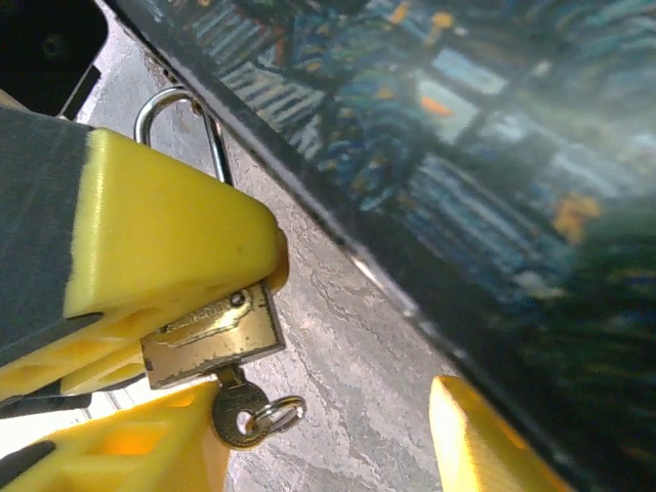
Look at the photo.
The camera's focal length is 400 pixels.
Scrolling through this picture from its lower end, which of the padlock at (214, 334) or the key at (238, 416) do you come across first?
the key

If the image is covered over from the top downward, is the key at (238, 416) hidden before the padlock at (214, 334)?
no

